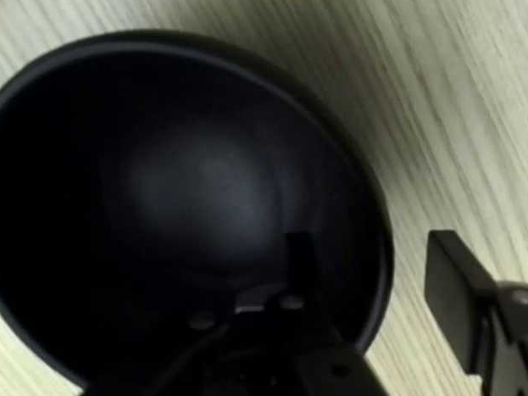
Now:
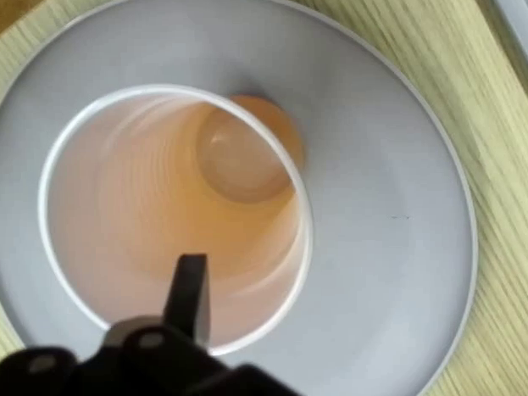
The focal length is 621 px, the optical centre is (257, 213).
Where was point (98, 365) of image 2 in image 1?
on the gripper
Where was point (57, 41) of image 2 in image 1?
out of view
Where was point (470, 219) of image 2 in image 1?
out of view
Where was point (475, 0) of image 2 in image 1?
out of view
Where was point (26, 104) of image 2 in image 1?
out of view
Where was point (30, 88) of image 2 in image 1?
out of view
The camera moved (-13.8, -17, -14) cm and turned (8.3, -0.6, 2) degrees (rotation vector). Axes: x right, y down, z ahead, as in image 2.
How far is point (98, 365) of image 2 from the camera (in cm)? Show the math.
Same point in image 1: it moves with the camera, so can't triangulate
Depth ≈ 11.7 cm
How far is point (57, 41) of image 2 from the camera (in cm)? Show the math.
Same point in image 1: out of view, so can't triangulate
Depth ≈ 31.0 cm
